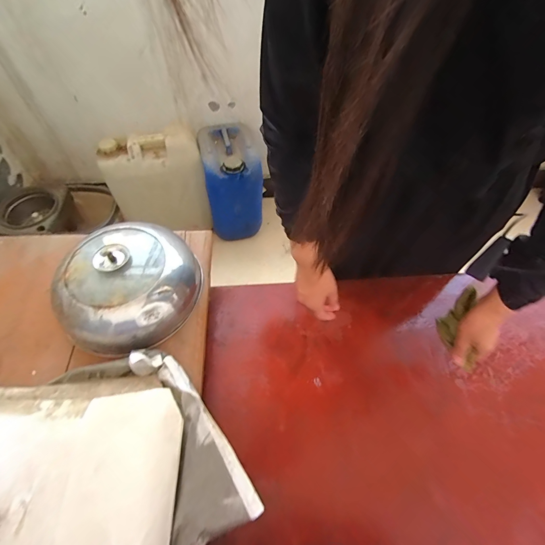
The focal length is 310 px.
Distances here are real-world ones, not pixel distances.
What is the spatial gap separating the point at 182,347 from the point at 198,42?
1.066m

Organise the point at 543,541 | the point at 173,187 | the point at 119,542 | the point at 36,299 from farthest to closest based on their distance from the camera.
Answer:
the point at 173,187 > the point at 36,299 > the point at 543,541 > the point at 119,542

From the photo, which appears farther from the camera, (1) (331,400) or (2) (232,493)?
(1) (331,400)

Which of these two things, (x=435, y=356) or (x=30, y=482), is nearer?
(x=30, y=482)

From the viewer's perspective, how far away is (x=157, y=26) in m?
0.988

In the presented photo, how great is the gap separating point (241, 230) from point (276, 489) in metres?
1.032

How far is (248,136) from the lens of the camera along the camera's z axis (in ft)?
3.867

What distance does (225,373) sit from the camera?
0.570 meters

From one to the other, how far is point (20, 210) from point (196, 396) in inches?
51.91

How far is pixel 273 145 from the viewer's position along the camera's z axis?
393 millimetres

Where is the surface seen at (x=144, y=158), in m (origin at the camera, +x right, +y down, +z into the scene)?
(-0.450, -0.399, 1.077)

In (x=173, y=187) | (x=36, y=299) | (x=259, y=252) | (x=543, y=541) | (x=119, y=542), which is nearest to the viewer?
(x=119, y=542)

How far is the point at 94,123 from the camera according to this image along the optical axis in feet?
3.909

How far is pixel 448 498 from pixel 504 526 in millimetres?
79

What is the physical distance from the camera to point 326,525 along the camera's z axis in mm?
470

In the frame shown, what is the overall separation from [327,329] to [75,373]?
0.450m

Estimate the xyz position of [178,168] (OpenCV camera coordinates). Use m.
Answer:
(-0.338, -0.376, 1.110)

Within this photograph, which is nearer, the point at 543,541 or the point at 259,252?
the point at 543,541

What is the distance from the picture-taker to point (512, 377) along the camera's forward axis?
1.941 ft

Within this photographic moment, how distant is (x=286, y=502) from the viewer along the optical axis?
18.89 inches

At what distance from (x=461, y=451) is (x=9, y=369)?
783 mm

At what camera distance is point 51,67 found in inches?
41.94

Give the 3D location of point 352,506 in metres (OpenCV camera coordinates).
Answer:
(0.127, 0.371, 0.486)
